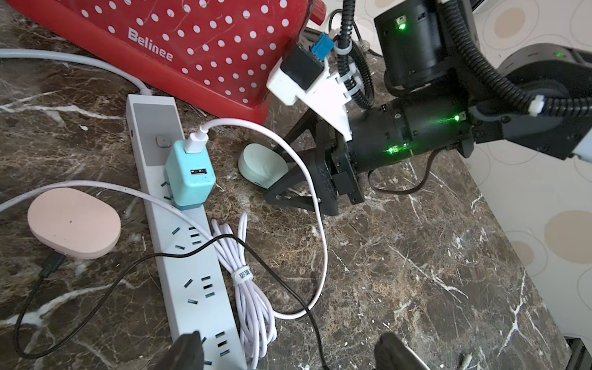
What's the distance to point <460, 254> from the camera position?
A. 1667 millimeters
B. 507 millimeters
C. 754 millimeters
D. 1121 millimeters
B. 507 millimeters
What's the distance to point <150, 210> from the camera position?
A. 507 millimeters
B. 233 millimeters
B. 233 millimeters
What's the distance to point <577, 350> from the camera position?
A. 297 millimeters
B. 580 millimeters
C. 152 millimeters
B. 580 millimeters
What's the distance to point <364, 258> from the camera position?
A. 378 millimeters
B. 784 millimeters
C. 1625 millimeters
A. 378 millimeters
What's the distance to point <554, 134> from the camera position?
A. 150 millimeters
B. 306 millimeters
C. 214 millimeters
C. 214 millimeters
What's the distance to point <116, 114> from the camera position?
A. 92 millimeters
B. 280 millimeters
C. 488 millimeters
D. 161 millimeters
B. 280 millimeters
